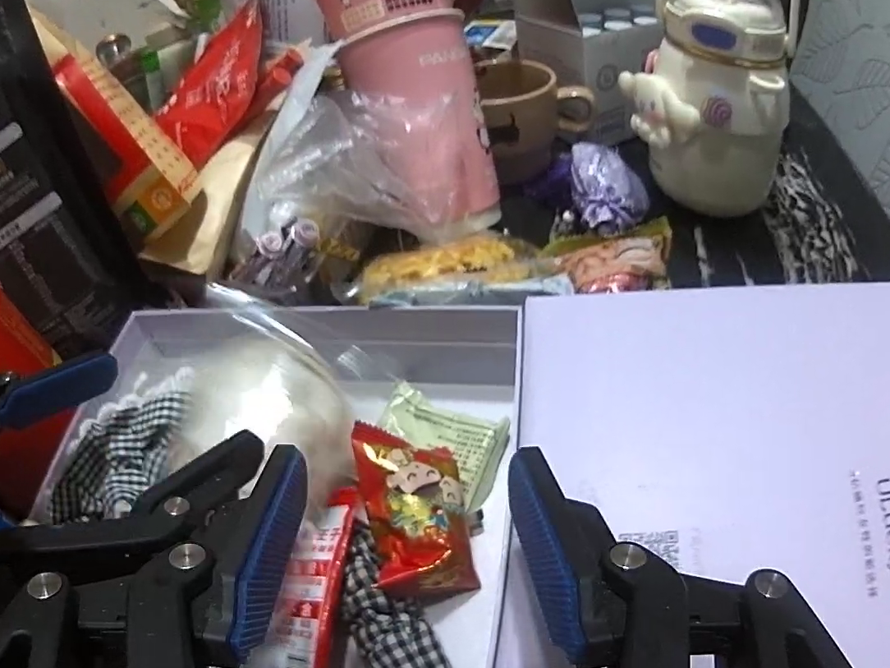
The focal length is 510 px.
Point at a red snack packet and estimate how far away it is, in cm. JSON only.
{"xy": [410, 490], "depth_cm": 17.5}
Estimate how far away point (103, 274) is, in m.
0.275
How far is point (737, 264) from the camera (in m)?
0.273
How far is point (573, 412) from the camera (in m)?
0.168
